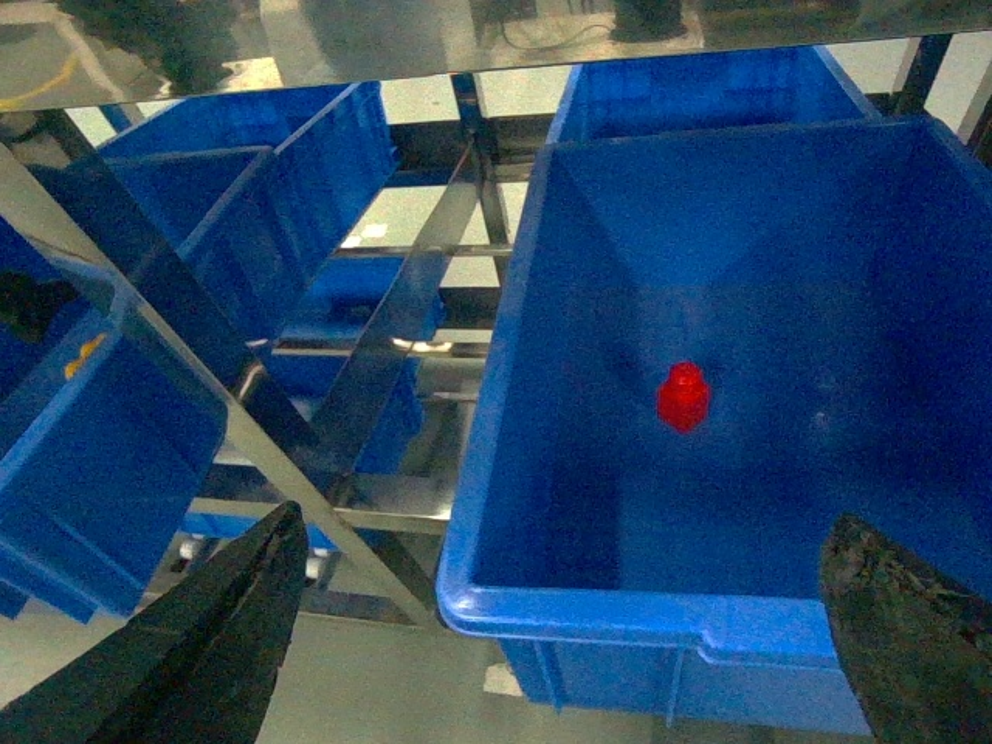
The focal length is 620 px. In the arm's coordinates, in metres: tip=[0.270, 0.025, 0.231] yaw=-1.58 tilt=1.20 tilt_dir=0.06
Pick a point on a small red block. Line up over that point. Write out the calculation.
Small red block: pixel (682, 396)
Spot straight below the gripper: below the picture
Gap right in the picture ≈ 0.075 m
Gap up in the picture ≈ 0.270 m
Picture right, in the arm's axes = (cos(yaw), sin(yaw)) = (cos(-1.58), sin(-1.58)) = (-0.009, -1.000)
Picture up, in the arm's axes = (-sin(yaw), cos(yaw)) = (1.000, -0.009)
Move = gap right · picture right + gap up · picture up = 0.075 · (-0.009, -1.000) + 0.270 · (1.000, -0.009) = (0.269, -0.077) m
New position = tip + move = (0.270, 0.025) + (0.269, -0.077) = (0.539, -0.052) m
Length of the move = √(0.269² + (-0.077)²) = 0.280 m
Lined up before moving (within 0.02 m)? 0.280 ≥ 0.02, so no
